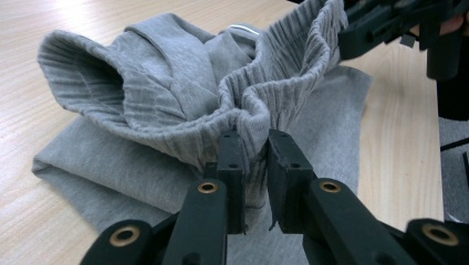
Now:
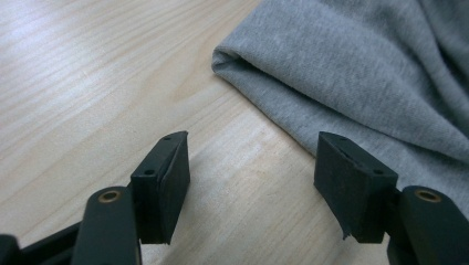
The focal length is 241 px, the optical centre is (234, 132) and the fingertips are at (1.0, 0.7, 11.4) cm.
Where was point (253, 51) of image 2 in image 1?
[60, 159]
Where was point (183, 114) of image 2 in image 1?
out of view
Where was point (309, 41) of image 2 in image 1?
[106, 147]
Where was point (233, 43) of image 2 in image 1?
[47, 153]
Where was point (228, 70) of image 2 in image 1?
[47, 174]
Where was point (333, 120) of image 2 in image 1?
[133, 210]
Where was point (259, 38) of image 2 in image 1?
[69, 147]
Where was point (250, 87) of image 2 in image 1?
[64, 188]
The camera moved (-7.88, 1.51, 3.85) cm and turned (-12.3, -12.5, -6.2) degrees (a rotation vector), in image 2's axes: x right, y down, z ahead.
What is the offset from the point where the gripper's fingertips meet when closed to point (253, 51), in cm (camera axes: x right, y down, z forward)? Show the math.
Match in image 1: (60, 159)
Lens distortion: small
Without the rotation = (60, 159) rotated by (12.3, 12.5, 6.2) degrees = (130, 93)
Shift in x = 130 - 253 = -123 px
Pixels from centre = 130 - 234 = -104 px
Depth = (focal length * move right - pixels from centre * move ahead) / shift = (241 * (-7.88) - (-104) * 3.85) / (-123) = (-1899.08 - (-400.4)) / (-123) = -1498.68 / (-123) = 12.2 cm
Right of the camera = (x - centre x) * depth / focal length = (253 - 234) * 12.2 / 241 = 1.0 cm
Down from the camera = (y - centre y) * depth / focal length = (51 - 132) * 12.2 / 241 = -4.1 cm
Offset = (right, down, depth) - fingertips = (1.0, -4.1, 12.2) - (1.0, 0.7, 11.4) = (0.0, -4.8, 0.8) cm
Is that point where the fingertips would close? no
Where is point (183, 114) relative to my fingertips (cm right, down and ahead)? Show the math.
Match in image 1: out of view, so can't triangulate
Depth by eye ≈ 12.8 cm
Right of the camera = (x - centre x) * depth / focal length = (183 - 234) * 12.8 / 241 = -2.7 cm
Down from the camera = (y - centre y) * depth / focal length = (114 - 132) * 12.8 / 241 = -1.0 cm
Offset = (right, down, depth) - fingertips = (-2.7, -1.0, 12.8) - (1.0, 0.7, 11.4) = (-3.7, -1.7, 1.4) cm
Is that point where the fingertips would close? no
